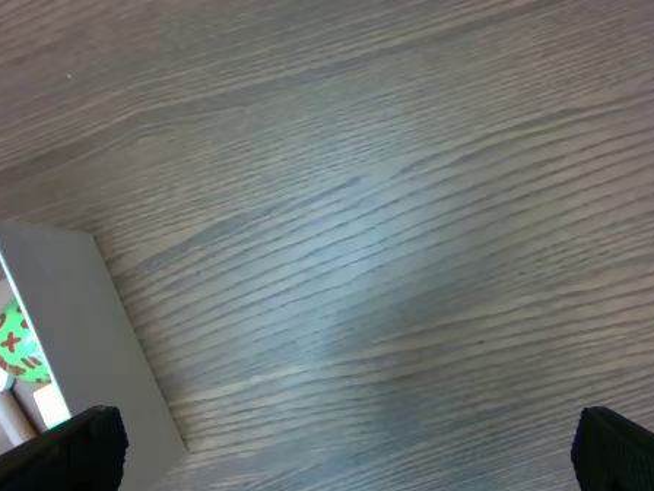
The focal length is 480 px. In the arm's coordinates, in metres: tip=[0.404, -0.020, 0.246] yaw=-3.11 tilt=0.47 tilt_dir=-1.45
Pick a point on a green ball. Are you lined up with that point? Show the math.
Green ball: pixel (16, 351)
Going straight down, the gripper lands at: (358, 322)
Error right in the image: about -0.217 m
Error up in the image: about -0.017 m
Image right, in the arm's axes = (cos(yaw), sin(yaw)) = (cos(-3.11), sin(-3.11)) = (-1.000, -0.032)
Image up, in the arm's axes = (-sin(yaw), cos(yaw)) = (0.032, -1.000)
Move = error right * image right + error up * image up = -0.217 * (-1.000, -0.032) + (-0.017) * (0.032, -1.000) = (0.216, 0.024) m
Target = tip + move = (0.404, -0.020) + (0.216, 0.024) = (0.620, 0.004) m
Length of the move = sqrt(0.216^2 + 0.024^2) = 0.217 m
Lined up (within 0.02 m)? 0.217 >= 0.02, so no
